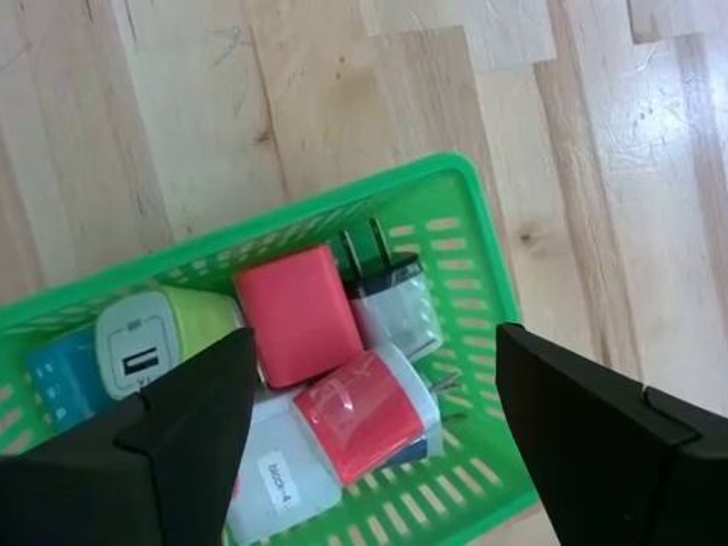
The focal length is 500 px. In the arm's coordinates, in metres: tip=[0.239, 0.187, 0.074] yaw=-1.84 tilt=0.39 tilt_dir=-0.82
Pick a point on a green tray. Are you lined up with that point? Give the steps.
Green tray: at (436, 501)
Where the gripper would land: (340, 321)
Error right in the picture ≈ 0.039 m
Error up in the picture ≈ -0.071 m
Picture right, in the arm's axes = (cos(yaw), sin(yaw)) = (cos(-1.84), sin(-1.84)) = (-0.266, -0.964)
Picture up, in the arm's axes = (-sin(yaw), cos(yaw)) = (0.964, -0.266)
Move = error right * picture right + error up * picture up = 0.039 * (-0.266, -0.964) + (-0.071) * (0.964, -0.266) = (-0.079, -0.019) m
Target = tip + move = (0.239, 0.187) + (-0.079, -0.019) = (0.160, 0.168) m
Distance to move = sqrt((-0.079)^2 + (-0.019)^2) = 0.081 m
Lined up (within 0.02 m)? 0.081 >= 0.02, so no
